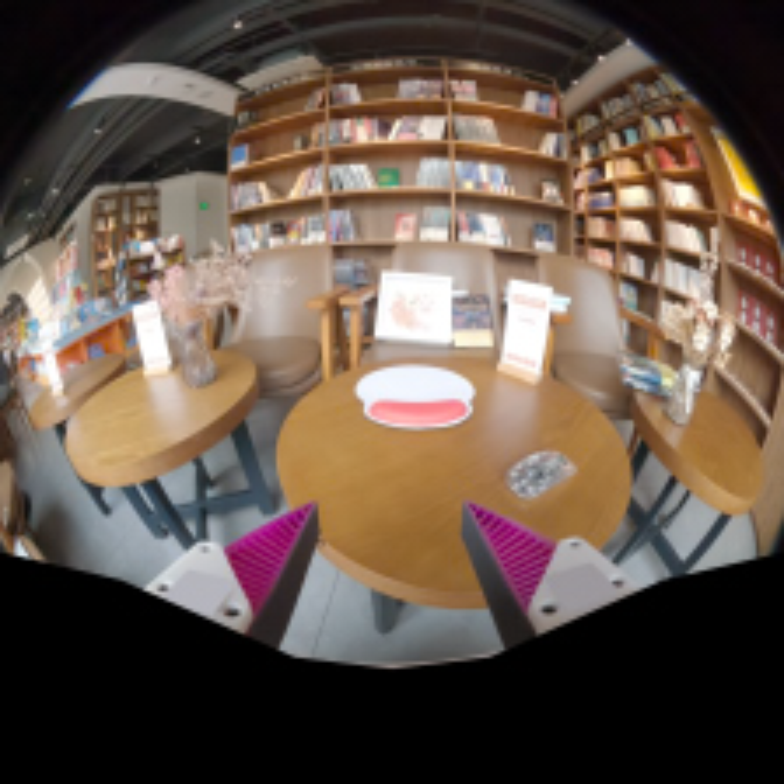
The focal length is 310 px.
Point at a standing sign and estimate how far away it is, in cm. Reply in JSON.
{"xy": [414, 309], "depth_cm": 120.6}
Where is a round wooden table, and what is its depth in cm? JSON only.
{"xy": [351, 474], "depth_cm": 40.4}
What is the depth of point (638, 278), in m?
2.061
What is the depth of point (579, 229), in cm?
339.0
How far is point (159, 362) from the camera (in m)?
0.715
